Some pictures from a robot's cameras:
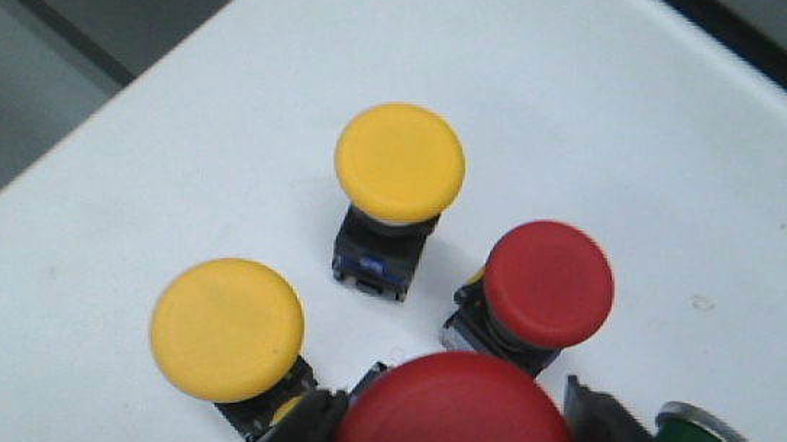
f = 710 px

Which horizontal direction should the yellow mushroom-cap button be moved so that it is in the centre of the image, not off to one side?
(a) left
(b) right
(b)
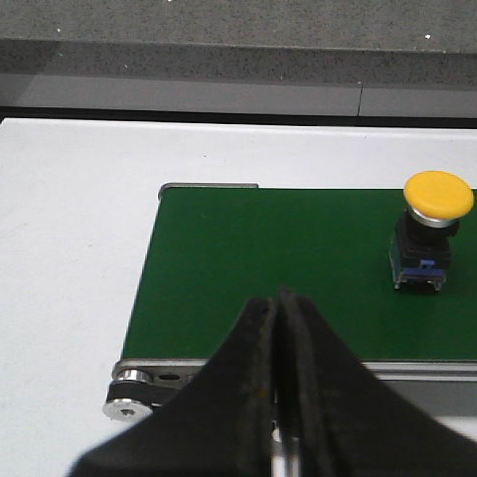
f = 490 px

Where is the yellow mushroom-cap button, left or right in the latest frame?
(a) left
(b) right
(b)
